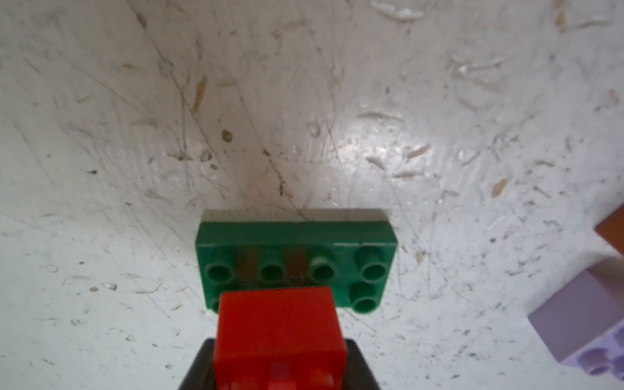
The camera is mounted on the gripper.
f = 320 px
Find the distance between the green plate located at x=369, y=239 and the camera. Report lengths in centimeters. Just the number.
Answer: 10.1
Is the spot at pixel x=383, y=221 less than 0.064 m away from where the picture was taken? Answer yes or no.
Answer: No.
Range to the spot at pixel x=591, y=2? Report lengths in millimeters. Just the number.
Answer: 76
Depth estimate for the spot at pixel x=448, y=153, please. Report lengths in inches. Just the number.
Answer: 3.8
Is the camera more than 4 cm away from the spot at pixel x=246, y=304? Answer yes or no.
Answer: Yes.
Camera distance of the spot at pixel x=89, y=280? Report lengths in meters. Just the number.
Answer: 0.110
